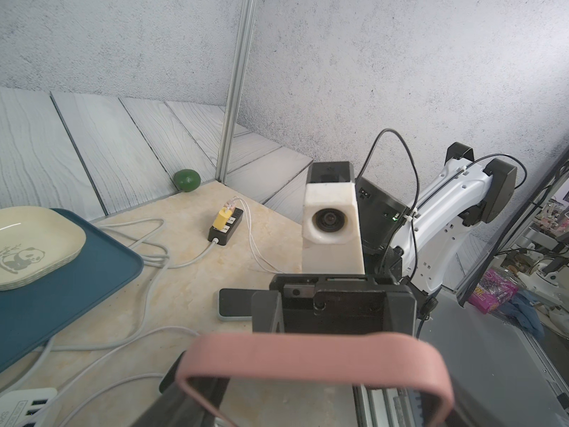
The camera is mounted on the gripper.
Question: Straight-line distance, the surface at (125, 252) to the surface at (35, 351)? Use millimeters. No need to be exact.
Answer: 169

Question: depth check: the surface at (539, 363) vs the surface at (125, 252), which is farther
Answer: surface at (539, 363)

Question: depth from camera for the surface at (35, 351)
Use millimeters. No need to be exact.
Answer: 338

